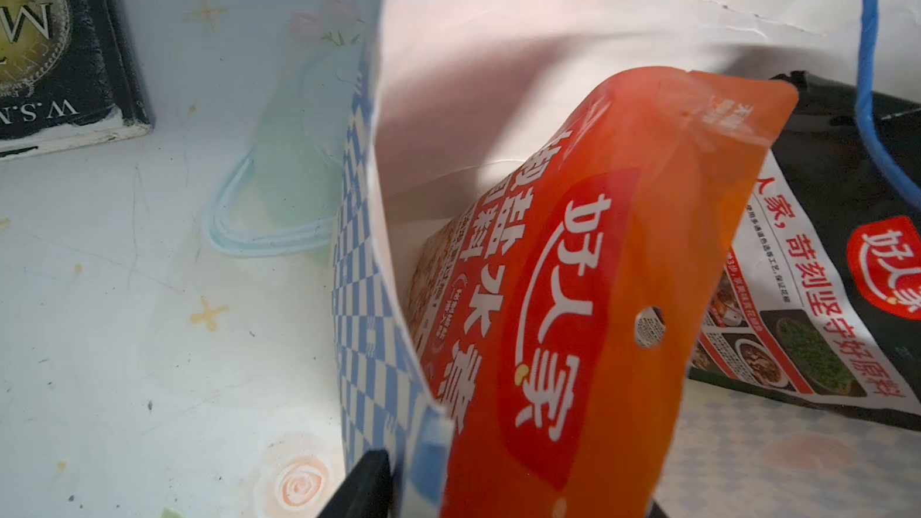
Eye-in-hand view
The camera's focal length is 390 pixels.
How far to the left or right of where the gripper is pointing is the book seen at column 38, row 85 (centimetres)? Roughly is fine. 28 centimetres to the left
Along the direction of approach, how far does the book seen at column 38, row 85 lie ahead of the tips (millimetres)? 196 millimetres
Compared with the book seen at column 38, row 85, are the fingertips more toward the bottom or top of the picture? bottom
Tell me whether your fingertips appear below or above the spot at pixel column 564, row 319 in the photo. below
